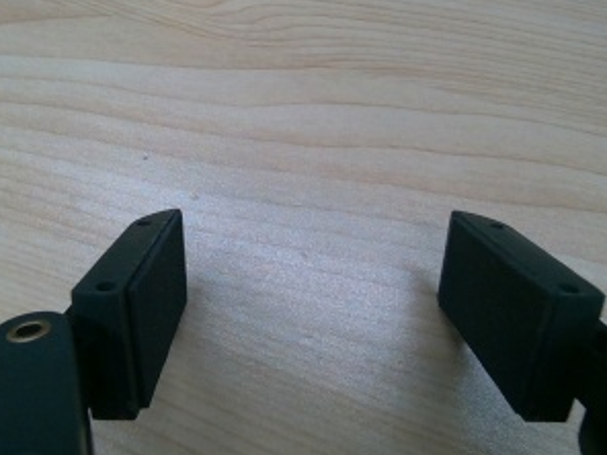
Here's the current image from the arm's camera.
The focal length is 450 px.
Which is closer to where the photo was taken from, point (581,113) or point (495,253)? Point (495,253)
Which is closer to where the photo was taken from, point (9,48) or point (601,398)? Point (601,398)
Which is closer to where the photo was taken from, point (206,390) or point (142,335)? Point (142,335)
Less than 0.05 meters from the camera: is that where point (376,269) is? No
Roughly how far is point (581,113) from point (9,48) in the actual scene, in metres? 0.189 meters
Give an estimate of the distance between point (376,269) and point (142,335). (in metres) 0.064 meters
